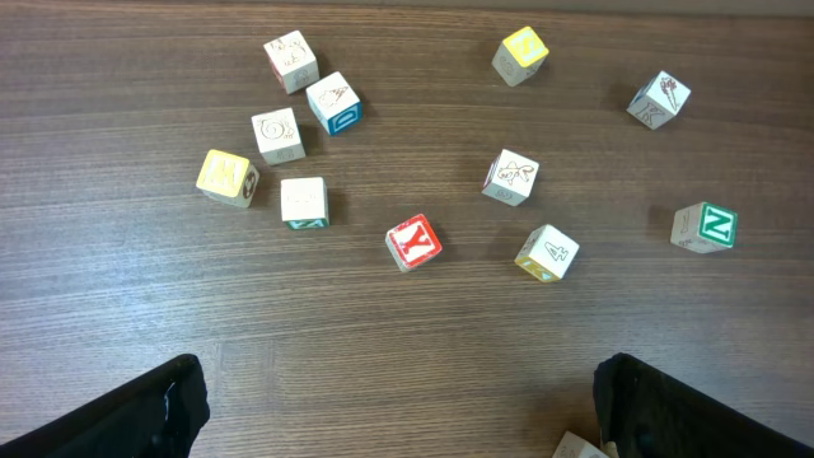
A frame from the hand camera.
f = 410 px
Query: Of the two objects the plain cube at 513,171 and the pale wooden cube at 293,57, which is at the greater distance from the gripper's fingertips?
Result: the pale wooden cube
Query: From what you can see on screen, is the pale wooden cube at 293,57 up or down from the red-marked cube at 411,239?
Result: up
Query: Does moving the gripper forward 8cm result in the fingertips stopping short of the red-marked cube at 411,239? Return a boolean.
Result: true
